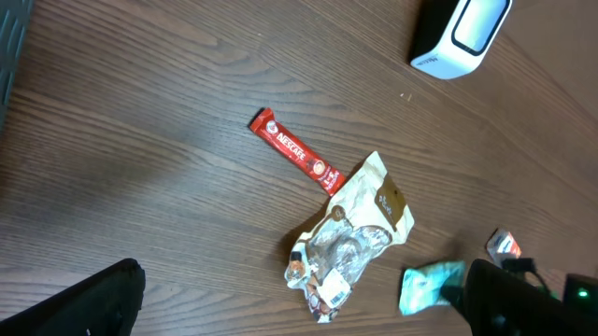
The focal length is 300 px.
**Question:** Width of the white label at (334, 288) please. Report lengths in centimeters.
**Answer:** 3.9

